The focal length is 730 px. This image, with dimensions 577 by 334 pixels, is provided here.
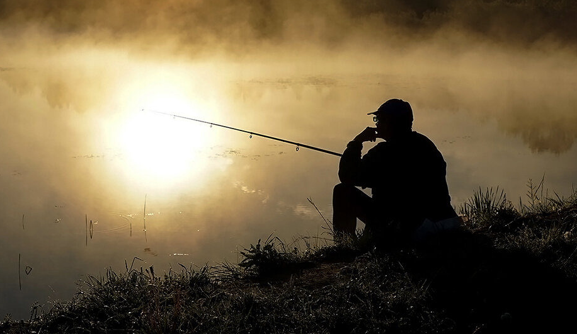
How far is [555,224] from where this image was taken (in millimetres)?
5025

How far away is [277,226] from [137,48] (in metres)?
32.8

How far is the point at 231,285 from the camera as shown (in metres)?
4.40

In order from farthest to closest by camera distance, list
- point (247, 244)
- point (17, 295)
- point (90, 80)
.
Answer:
point (90, 80)
point (247, 244)
point (17, 295)

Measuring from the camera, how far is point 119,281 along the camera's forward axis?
418 centimetres

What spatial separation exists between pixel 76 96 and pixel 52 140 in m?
6.41

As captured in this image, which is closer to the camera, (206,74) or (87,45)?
(206,74)

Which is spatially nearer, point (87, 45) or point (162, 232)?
point (162, 232)

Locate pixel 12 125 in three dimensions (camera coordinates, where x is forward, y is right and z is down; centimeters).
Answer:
(1295, -490, -75)

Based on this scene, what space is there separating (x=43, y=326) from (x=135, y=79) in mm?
19826

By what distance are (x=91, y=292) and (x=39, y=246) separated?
114 inches

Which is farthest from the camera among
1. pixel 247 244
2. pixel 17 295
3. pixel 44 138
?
pixel 44 138

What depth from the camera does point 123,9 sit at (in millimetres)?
42669

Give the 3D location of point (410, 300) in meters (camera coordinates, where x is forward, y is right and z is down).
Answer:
(3.76, 0.62, 0.68)

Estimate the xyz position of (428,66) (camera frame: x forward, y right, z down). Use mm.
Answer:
(30041, 5696, -4103)

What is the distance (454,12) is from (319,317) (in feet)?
110

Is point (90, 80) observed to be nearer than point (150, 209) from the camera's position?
No

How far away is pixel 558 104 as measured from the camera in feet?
57.9

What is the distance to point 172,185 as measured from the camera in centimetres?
911

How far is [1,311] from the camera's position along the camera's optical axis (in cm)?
516

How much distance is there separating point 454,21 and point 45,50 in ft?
65.1

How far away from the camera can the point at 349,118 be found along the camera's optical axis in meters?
13.9

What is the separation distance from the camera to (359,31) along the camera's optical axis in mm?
38906
